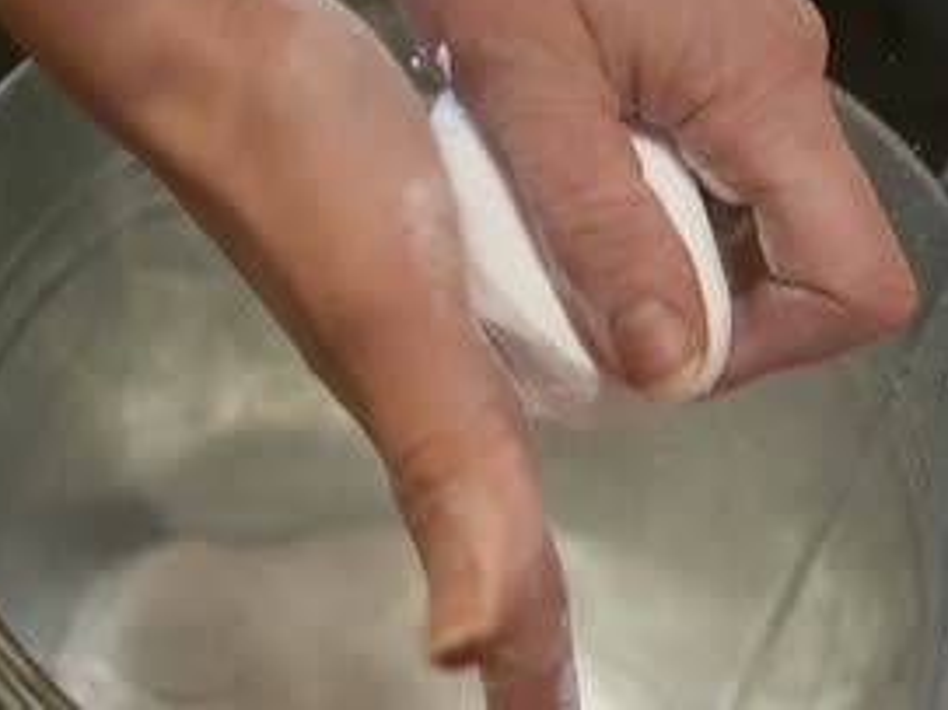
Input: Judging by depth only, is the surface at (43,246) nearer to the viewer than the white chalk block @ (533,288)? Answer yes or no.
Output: no
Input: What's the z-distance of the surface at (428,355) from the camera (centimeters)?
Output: ~47.7 centimeters
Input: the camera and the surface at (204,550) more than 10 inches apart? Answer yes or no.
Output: yes
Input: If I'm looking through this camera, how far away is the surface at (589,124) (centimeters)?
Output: ~51.6 centimeters
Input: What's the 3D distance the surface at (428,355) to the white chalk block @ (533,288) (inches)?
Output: ~1.6 inches
